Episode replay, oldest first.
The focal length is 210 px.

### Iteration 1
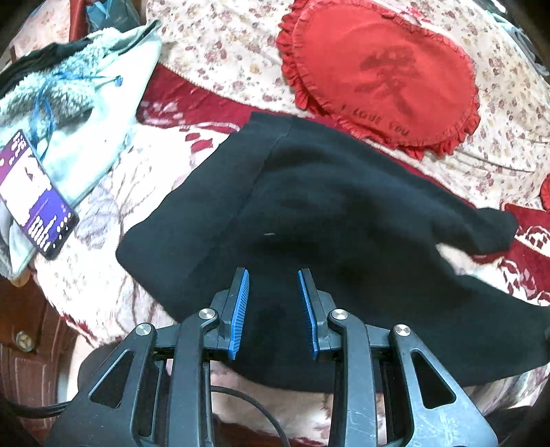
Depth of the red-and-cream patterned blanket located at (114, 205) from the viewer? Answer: Somewhere near 18.2 centimetres.
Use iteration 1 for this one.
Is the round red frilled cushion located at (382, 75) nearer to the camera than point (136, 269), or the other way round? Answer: Going with point (136, 269).

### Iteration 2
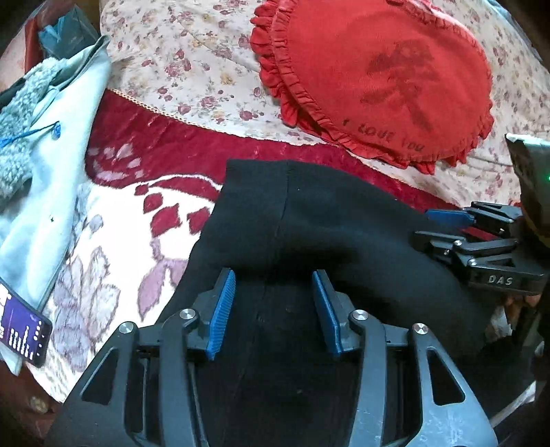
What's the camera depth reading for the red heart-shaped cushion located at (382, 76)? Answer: That's 18.7 centimetres.
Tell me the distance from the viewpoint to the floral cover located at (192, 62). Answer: It's 29.0 centimetres away.
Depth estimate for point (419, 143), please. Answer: 24.2 centimetres from the camera.
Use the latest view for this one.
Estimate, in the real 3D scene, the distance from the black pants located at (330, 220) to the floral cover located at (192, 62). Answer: Roughly 38.5 centimetres.
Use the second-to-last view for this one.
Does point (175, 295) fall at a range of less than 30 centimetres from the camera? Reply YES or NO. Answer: YES.
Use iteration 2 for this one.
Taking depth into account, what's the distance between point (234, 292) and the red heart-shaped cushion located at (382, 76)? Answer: Close to 28.1 centimetres.
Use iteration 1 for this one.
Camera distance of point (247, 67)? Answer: It's about 37.7 centimetres away.
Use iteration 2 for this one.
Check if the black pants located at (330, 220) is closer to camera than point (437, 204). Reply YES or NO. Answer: YES.
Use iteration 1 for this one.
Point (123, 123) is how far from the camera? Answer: Close to 22.4 centimetres.
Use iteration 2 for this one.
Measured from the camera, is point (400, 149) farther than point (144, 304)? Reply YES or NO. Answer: YES.
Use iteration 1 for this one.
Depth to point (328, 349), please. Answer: Roughly 6.4 centimetres.
